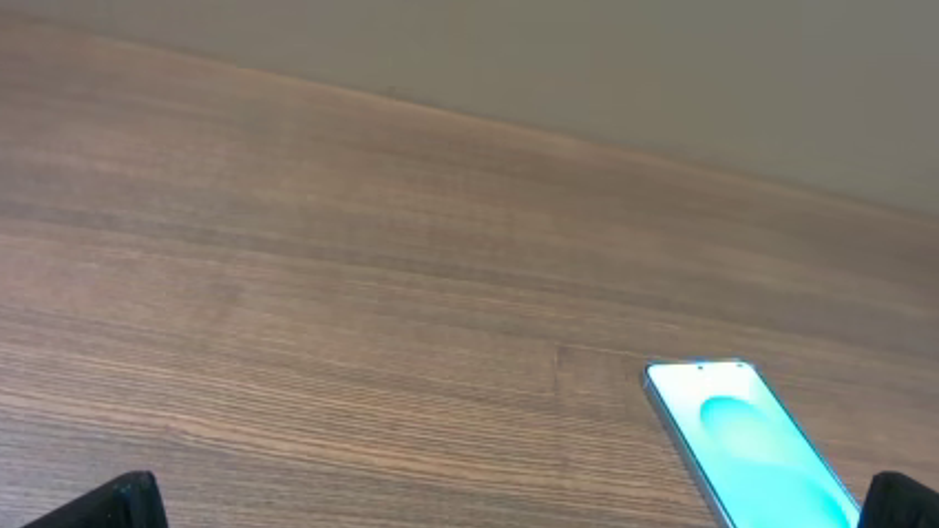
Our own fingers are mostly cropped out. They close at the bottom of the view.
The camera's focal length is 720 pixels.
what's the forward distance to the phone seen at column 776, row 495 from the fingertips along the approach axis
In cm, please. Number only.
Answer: 16.8
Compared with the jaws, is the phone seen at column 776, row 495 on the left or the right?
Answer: right
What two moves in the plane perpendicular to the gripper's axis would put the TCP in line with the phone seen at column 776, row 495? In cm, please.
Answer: 11.5 to the right, 16.3 down
